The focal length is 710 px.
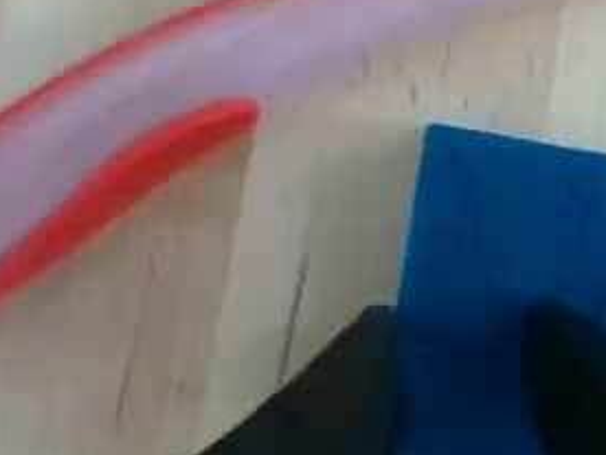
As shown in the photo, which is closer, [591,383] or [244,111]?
[591,383]

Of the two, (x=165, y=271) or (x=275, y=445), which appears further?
(x=165, y=271)

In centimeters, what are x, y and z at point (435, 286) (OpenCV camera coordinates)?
(1.8, 0.8, 9.3)

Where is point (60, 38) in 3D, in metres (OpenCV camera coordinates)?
(-0.034, -0.027, 0.107)

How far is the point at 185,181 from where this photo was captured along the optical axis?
0.102m

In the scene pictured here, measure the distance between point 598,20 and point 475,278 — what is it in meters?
0.044

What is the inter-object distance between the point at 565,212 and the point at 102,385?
6.5cm

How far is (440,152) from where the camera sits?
9.7cm

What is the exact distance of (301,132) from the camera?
10.4 centimetres

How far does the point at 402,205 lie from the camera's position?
0.336 ft

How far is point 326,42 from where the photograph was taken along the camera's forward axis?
103 millimetres

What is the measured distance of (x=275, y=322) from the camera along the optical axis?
9.7 centimetres

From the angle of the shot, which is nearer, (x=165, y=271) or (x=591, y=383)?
(x=591, y=383)

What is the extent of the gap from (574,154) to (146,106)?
2.35 inches

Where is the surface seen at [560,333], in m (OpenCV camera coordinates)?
(0.034, 0.014, 0.089)

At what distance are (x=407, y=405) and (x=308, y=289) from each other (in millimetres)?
21

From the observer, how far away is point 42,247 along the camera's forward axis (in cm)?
9.9

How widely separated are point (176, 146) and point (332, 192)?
0.074 feet

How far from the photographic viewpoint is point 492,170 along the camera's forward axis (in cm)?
9.2

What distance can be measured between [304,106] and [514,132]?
0.101 ft

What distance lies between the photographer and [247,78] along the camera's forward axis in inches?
4.08
